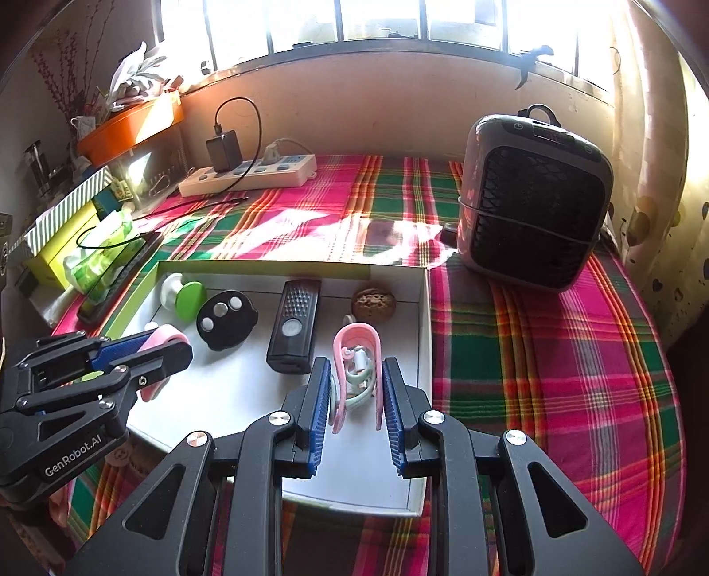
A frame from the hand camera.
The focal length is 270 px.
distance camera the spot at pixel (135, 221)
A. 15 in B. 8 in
A.
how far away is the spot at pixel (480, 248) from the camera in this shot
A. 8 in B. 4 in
A.
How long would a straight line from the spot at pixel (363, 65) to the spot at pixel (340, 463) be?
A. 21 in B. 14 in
A.
